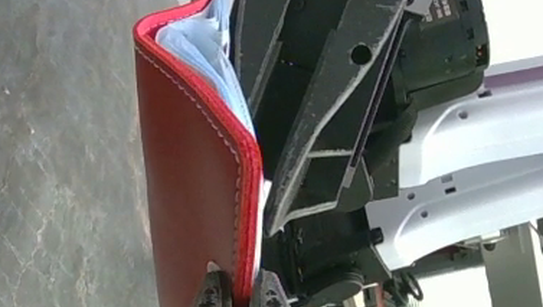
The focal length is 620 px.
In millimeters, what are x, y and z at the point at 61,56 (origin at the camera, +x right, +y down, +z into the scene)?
(-122, -56, 363)

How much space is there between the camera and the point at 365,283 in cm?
50.5

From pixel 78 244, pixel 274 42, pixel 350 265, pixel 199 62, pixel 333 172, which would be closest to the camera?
pixel 199 62

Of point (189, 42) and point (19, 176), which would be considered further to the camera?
point (19, 176)

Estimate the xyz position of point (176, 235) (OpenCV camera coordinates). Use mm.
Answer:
(-25, 21, 159)

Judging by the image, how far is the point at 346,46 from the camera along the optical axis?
0.774ft

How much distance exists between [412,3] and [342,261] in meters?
0.262

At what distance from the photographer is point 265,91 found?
249 mm

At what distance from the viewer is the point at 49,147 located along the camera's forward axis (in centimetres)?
32.2

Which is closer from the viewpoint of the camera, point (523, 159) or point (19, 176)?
point (19, 176)

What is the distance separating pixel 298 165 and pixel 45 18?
22.0cm

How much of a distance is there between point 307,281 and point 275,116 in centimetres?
28.1

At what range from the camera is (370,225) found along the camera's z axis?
1.585ft

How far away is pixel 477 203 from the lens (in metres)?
0.465

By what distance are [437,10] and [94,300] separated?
0.235 metres

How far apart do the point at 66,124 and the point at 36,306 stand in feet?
0.377

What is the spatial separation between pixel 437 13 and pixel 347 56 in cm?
11.6

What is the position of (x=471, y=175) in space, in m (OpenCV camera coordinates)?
(0.150, 0.017, 0.472)

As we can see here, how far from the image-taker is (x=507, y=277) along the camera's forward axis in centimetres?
121.0

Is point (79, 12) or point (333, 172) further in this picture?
point (79, 12)

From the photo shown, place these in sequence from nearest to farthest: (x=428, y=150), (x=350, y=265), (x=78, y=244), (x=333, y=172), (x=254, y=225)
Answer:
(x=254, y=225) < (x=333, y=172) < (x=78, y=244) < (x=428, y=150) < (x=350, y=265)

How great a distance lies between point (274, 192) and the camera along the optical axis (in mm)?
201

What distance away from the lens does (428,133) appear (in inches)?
15.20
